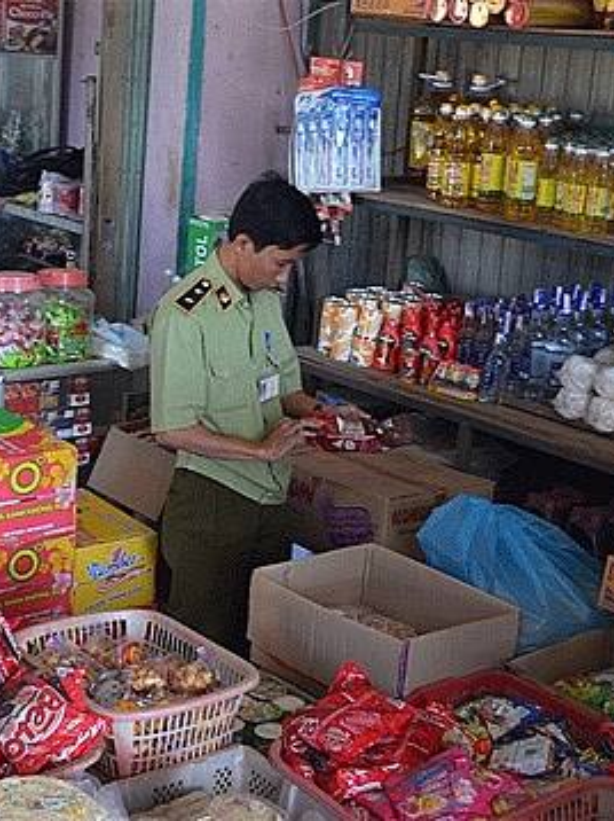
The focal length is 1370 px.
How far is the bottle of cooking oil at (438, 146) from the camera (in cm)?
493.4
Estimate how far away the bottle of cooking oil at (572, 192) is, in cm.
452.3
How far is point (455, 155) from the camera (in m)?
4.859
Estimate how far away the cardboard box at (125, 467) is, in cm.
431.6
